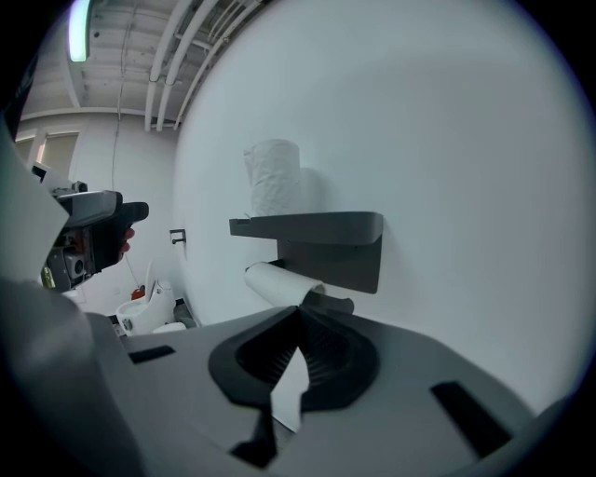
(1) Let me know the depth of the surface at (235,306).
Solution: 40.2 cm
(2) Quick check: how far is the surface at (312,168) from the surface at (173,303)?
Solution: 195.4 cm
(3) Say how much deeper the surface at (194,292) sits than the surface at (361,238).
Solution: 79.8 cm
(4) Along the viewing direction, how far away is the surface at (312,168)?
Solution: 18.9 cm
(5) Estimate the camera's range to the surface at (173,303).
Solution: 119.3 cm
